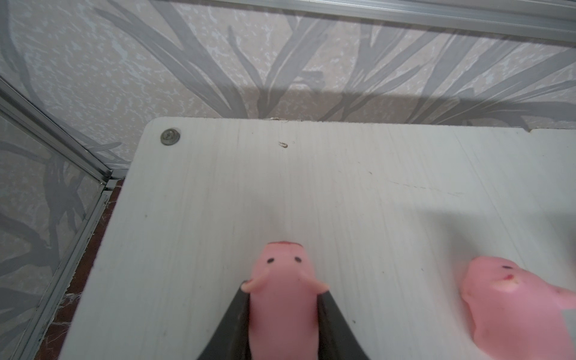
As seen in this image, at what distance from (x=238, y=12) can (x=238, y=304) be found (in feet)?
0.945

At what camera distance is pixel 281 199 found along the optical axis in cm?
12.5

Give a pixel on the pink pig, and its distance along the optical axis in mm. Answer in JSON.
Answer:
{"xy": [282, 295], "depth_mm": 74}

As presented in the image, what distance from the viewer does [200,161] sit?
133mm

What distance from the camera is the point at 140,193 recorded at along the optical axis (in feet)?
0.392

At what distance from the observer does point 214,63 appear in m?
0.294

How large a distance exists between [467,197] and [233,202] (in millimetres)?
156

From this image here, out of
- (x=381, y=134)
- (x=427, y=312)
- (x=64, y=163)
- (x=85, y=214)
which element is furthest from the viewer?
(x=85, y=214)

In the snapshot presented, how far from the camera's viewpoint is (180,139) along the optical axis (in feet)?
0.457

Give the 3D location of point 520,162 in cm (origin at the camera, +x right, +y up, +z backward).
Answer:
(18.2, 1.2, -15.6)

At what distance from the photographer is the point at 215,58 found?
0.289 meters

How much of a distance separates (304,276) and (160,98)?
1.267 feet

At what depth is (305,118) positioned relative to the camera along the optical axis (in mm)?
380

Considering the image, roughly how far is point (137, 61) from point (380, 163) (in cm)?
35.4

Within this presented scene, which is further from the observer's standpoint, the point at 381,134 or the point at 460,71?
the point at 460,71

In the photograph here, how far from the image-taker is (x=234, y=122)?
0.491 ft

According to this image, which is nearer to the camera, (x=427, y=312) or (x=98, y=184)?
(x=427, y=312)

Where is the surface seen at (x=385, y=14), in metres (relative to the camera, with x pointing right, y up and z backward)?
(0.107, 0.165, -0.217)
